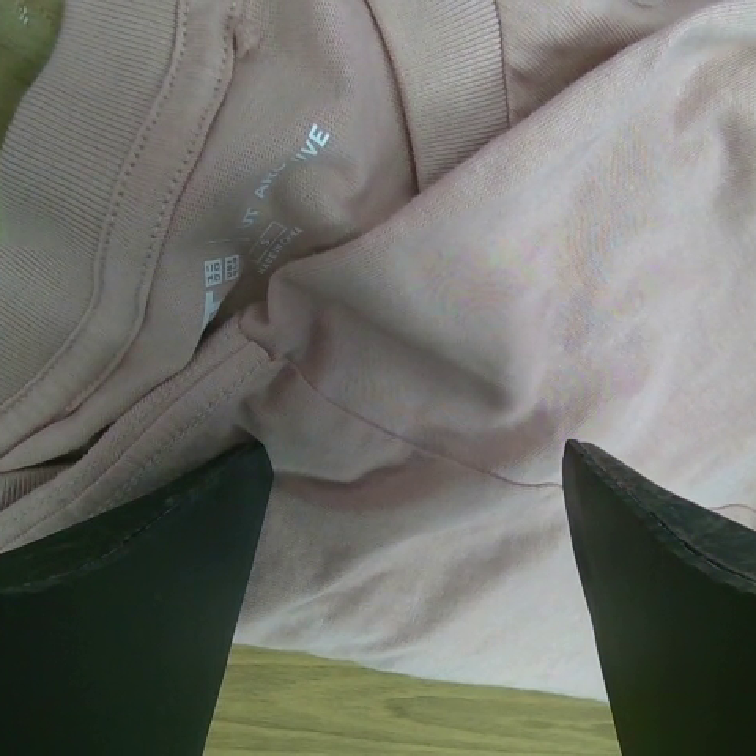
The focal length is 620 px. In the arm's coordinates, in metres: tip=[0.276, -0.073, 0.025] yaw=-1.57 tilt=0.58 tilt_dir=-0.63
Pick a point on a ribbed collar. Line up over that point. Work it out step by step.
Ribbed collar: at (103, 189)
Spot straight below the gripper: (404, 441)
Gap right in the picture ≈ -0.055 m
Gap up in the picture ≈ 0.064 m
Picture right, in the arm's axes = (cos(yaw), sin(yaw)) = (cos(-1.57), sin(-1.57)) = (0.001, -1.000)
Picture up, in the arm's axes = (-sin(yaw), cos(yaw)) = (1.000, 0.001)
Move = gap right × picture right + gap up × picture up = -0.055 × (0.001, -1.000) + 0.064 × (1.000, 0.001) = (0.064, 0.055) m
Target = tip + move = (0.276, -0.073) + (0.064, 0.055) = (0.340, -0.018) m
Distance to move = √(0.064² + 0.055²) = 0.084 m
Lined up to begin with (within 0.02 m)? 0.084 ≥ 0.02, so no
